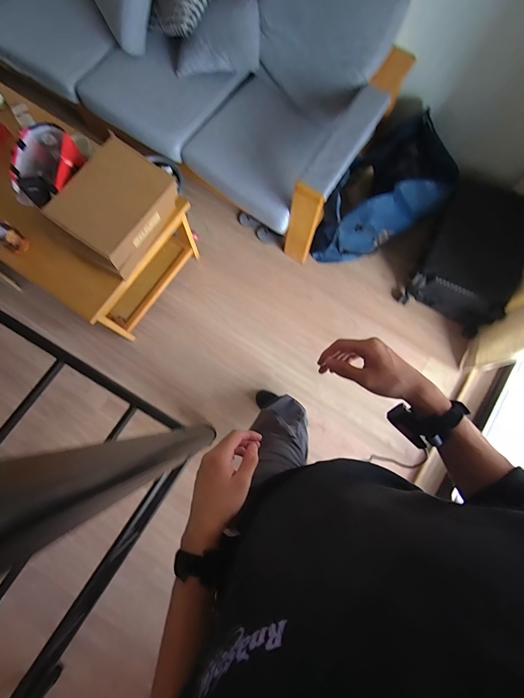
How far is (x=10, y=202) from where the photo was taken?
133.3 centimetres

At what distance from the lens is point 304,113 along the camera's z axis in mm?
1438

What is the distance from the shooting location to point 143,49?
1.50 metres

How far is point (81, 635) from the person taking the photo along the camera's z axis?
1.40 metres

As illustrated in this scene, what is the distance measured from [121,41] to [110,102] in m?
0.27

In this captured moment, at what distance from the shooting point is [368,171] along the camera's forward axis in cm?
149.3

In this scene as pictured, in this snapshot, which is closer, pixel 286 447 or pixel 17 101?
pixel 286 447

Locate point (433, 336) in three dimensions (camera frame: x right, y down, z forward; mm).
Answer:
(865, -64, 1646)

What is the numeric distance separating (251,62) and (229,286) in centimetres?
99.1

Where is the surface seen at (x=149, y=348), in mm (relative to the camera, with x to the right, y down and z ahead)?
(-567, -3, 1642)

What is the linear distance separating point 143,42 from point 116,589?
8.087 feet

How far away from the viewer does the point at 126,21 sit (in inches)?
56.07

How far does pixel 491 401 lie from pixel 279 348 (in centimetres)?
103.1

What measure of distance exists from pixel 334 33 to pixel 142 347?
153.9 cm

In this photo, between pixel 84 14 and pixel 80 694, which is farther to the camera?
pixel 84 14

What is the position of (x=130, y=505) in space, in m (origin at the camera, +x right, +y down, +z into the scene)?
(-0.638, 0.759, 1.587)

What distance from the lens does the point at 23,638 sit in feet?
4.70

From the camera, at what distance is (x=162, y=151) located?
151.8 centimetres

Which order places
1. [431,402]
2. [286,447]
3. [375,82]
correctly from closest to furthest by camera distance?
[431,402]
[286,447]
[375,82]

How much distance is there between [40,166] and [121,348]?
79.0 cm

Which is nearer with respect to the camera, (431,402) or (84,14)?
(431,402)

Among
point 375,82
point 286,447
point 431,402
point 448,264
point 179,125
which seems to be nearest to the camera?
point 431,402

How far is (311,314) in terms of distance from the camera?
5.472ft
